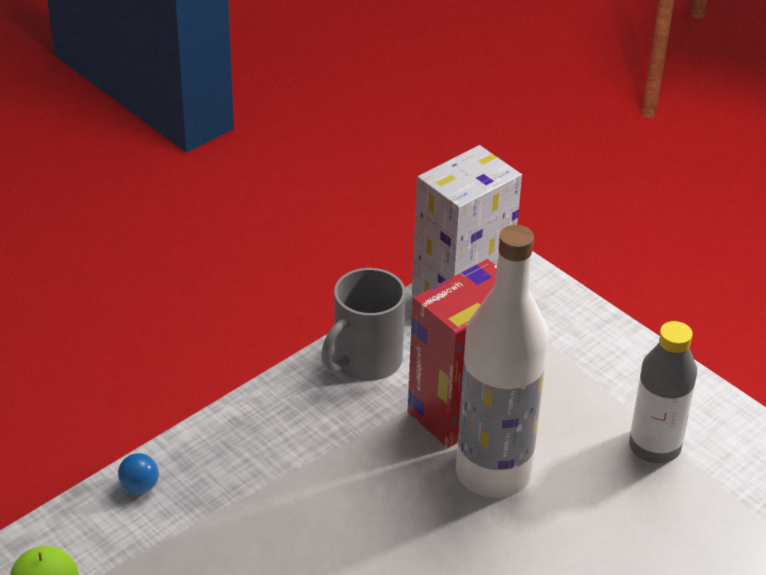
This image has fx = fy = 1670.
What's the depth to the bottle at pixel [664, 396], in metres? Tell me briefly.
1.61 metres.
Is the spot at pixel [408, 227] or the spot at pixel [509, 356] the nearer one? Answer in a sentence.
The nearer one is the spot at pixel [509, 356].
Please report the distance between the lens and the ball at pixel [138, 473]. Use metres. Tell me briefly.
1.60 metres, roughly.
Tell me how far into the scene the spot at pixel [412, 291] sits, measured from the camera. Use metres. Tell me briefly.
1.86 metres.
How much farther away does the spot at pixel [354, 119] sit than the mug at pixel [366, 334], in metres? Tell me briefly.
1.42 metres more distance.
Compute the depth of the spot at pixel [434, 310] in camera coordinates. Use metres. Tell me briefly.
Somewhere near 1.60 metres.
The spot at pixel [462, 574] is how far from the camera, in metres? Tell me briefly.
Estimated at 1.56 metres.
